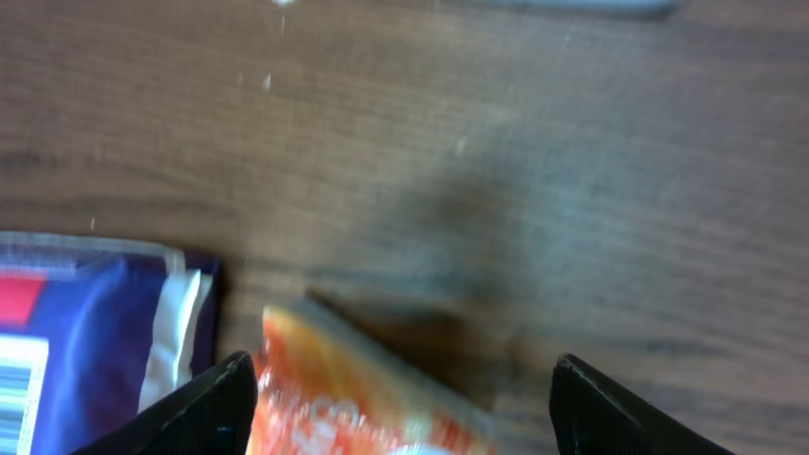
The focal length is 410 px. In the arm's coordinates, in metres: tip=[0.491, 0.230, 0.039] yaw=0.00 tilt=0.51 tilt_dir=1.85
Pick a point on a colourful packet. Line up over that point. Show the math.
Colourful packet: pixel (349, 403)
Going straight down, the gripper lands at: (420, 338)
Error right in the image ~ -0.016 m
Error up in the image ~ -0.014 m
Image right, in the arm's axes = (cos(yaw), sin(yaw)) = (cos(0.00), sin(0.00)) = (1.000, 0.000)
Image up, in the arm's axes = (-sin(yaw), cos(yaw)) = (0.000, 1.000)
Move = error right * image right + error up * image up = -0.016 * (1.000, 0.000) + (-0.014) * (0.000, 1.000) = (-0.016, -0.014) m
Goal = tip + move = (0.491, 0.230) + (-0.016, -0.014) = (0.475, 0.216) m
Distance to move = sqrt((-0.016)**2 + (-0.014)**2) = 0.021 m
Lined up before moving (within 0.02 m)? 0.021 >= 0.02, so no
